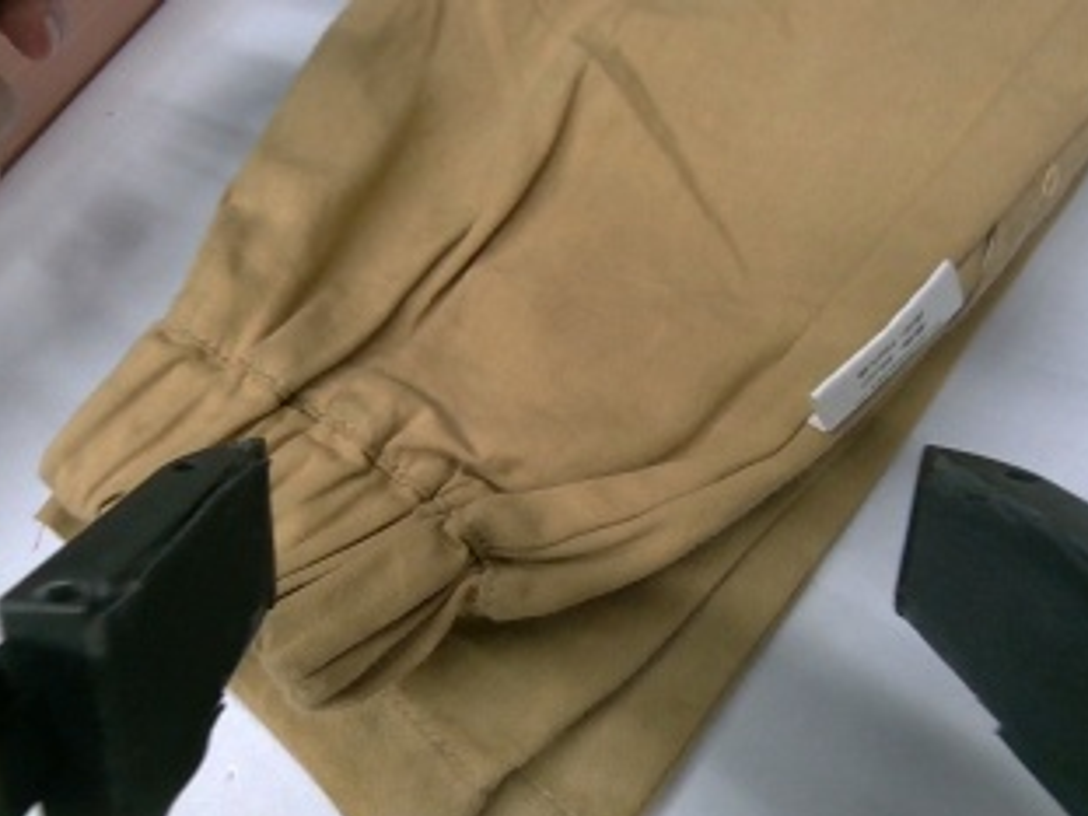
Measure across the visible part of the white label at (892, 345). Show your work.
Real size ~ 2.7 cm
Edges: (811, 427), (960, 278)
Size in pixels = sqrt((960 - 811)**2 + (427 - 278)**2) = 211 px
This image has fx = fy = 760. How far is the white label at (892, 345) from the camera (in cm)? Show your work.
Depth = focal length * real size / size in pixels = 760 * 2.7 / 211 = 9.7 cm
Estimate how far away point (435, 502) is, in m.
0.126
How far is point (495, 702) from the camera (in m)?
0.127
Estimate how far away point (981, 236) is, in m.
0.111
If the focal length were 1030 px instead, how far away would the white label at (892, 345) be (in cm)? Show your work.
Depth = focal length * real size / size in pixels = 1030 * 2.7 / 211 = 13.2 cm
